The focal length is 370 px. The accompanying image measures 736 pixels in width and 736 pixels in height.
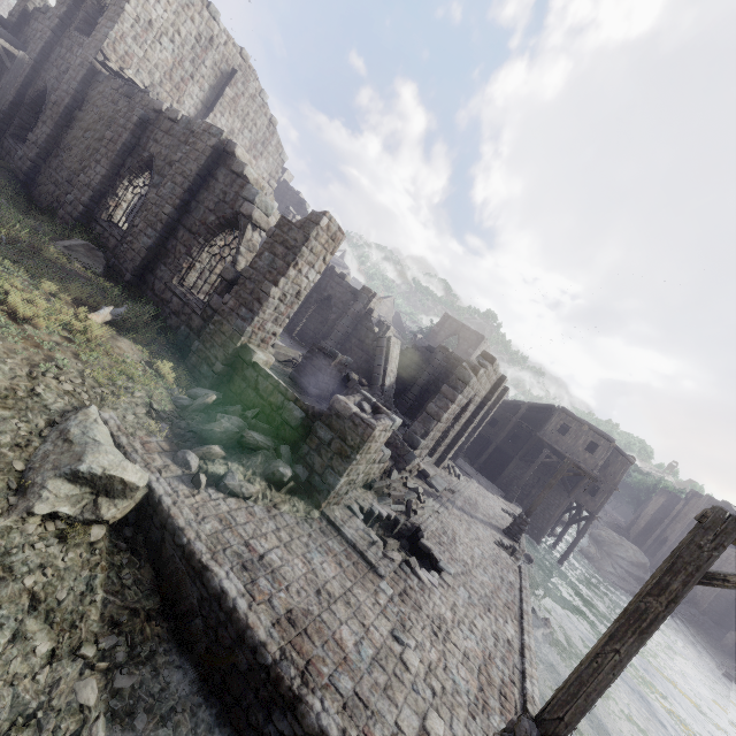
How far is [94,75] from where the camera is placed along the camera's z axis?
1622cm

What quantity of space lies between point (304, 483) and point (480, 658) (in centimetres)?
513

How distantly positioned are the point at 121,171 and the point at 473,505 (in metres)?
21.6

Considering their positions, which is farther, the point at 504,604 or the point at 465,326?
the point at 465,326

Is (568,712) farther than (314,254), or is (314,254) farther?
(314,254)

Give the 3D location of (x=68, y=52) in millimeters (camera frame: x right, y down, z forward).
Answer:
(-14170, -14931, 17406)

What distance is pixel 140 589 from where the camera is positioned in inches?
204

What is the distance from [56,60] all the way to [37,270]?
55.0 ft

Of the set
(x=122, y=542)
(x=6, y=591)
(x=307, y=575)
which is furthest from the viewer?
(x=307, y=575)

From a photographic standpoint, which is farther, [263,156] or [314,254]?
[263,156]

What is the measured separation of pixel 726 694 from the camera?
1011 inches

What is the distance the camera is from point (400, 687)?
559 centimetres

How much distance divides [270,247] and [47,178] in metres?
13.6

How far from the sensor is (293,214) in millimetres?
28938

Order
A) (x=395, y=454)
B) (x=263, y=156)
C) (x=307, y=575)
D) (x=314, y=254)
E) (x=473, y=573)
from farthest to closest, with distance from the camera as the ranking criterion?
(x=263, y=156) > (x=395, y=454) > (x=473, y=573) > (x=314, y=254) > (x=307, y=575)

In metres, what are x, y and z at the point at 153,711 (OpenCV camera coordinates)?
(-2.55, 4.07, 4.37)

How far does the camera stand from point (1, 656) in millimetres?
3717

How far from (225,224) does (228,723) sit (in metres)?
12.0

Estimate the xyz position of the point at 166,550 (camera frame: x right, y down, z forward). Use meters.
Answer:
(-3.00, 2.71, 5.47)

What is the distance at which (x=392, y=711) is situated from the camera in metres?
5.12

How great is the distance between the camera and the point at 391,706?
204 inches

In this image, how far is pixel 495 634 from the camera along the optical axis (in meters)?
8.80

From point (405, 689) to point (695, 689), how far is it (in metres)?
30.8
